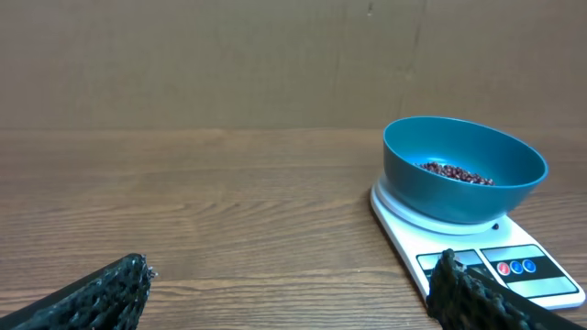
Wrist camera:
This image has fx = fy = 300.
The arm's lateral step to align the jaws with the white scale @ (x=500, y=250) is 21.5 cm right.
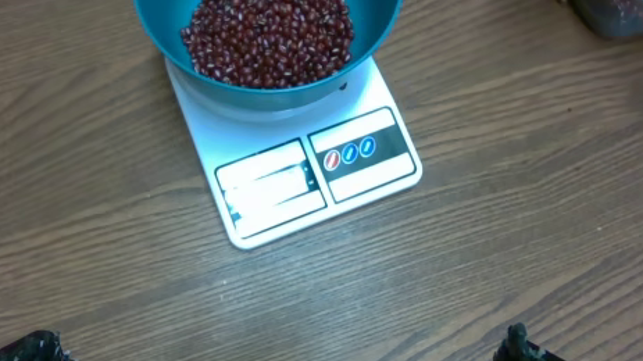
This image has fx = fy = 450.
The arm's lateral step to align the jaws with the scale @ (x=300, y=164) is 1.1 cm right.
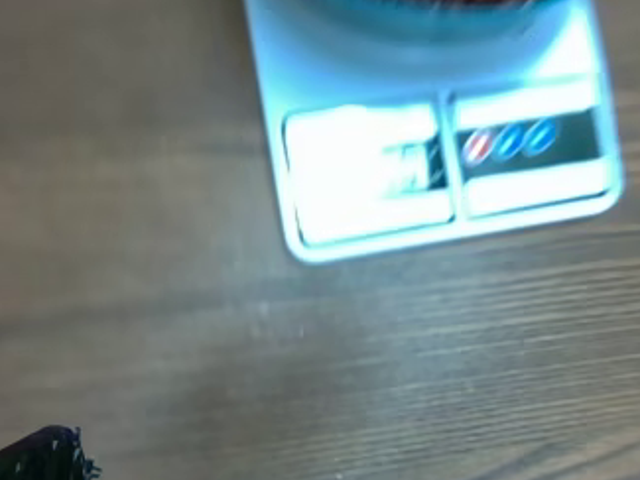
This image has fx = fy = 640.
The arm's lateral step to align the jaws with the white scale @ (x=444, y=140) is 1.9 cm right.
